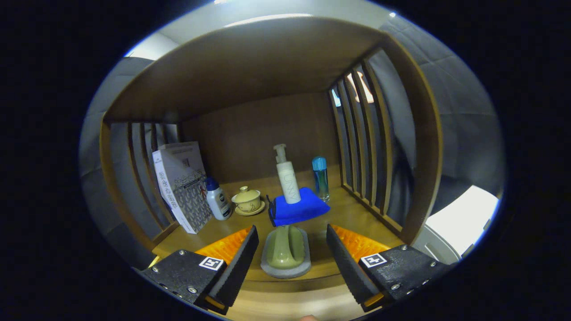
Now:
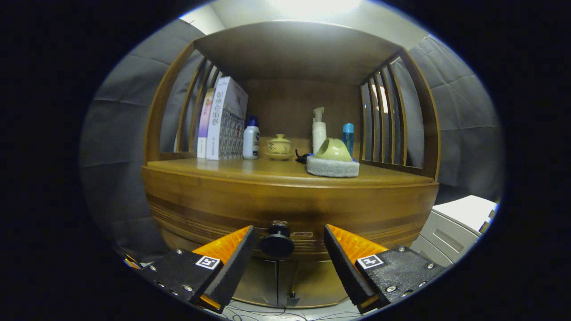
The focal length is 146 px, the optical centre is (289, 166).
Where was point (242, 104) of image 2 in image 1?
[193, 163]
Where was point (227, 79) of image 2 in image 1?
[159, 153]
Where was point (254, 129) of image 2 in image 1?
[215, 193]
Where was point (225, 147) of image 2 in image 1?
[196, 218]
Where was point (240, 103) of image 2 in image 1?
[190, 164]
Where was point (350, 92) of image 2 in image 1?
[317, 101]
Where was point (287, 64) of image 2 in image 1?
[223, 94]
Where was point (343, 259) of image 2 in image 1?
on the gripper
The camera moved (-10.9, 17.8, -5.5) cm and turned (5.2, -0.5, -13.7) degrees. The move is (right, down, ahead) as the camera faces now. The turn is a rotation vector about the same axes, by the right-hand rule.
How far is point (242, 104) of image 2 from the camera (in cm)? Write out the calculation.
Same point in image 1: (193, 163)
Lens distortion: too large to triangulate
Depth ≈ 40.9 cm
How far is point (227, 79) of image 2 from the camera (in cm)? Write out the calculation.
Same point in image 1: (159, 153)
Lens distortion: too large to triangulate
Depth ≈ 28.9 cm
